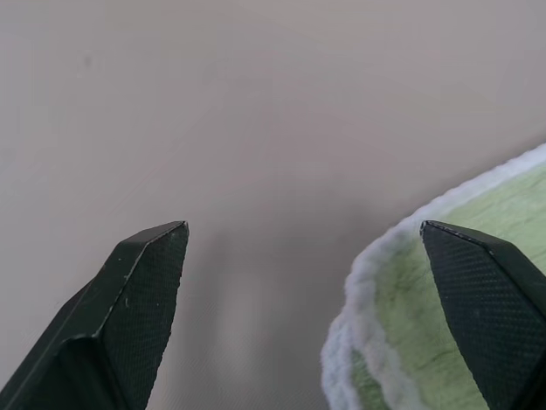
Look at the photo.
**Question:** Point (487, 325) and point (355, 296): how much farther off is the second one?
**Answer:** 30 millimeters.

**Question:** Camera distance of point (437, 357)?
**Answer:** 93 millimeters.

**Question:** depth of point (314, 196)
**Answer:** 131 millimeters.

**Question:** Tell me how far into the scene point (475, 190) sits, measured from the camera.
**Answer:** 118 millimeters.

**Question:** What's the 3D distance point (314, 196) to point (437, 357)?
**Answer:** 66 millimeters.

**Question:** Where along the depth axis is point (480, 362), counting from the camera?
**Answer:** 73 millimeters.

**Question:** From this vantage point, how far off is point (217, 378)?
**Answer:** 106 millimeters.

